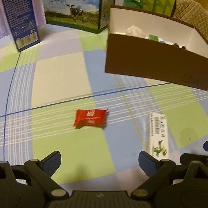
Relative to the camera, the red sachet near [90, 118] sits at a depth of 26.2 centimetres.
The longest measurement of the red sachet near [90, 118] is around 6.2 centimetres.
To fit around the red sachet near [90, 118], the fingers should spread 3.3 centimetres.
